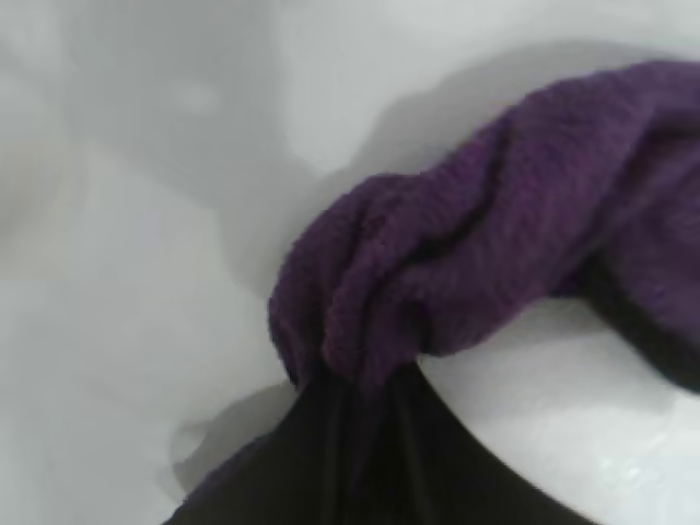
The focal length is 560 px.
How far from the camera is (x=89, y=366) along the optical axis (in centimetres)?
14.7

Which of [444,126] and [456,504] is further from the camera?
[444,126]

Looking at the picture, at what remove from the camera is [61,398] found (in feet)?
0.487

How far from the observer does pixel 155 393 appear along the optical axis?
0.146m

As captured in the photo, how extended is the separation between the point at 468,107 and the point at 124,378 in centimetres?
11.1

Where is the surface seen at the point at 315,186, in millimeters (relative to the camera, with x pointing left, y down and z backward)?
(9, -16, -139)

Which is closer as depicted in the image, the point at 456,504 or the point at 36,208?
the point at 456,504

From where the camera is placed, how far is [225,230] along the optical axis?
142 mm

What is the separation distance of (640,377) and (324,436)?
8.7 cm

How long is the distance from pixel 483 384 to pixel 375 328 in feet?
0.140

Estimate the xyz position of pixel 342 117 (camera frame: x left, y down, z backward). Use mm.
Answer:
(3, -32, -137)

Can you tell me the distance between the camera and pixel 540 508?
0.066 m

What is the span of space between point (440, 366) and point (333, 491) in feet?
0.232

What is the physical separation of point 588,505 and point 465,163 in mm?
88

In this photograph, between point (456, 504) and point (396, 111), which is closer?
point (456, 504)

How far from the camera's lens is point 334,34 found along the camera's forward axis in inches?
5.35

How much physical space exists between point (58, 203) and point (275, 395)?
74 millimetres

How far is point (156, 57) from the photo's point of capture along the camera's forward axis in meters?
0.140

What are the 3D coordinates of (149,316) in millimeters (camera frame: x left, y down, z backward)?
(52, 17, -145)

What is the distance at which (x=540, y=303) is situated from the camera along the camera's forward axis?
13.3 centimetres

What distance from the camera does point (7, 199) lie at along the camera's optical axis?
0.479 feet
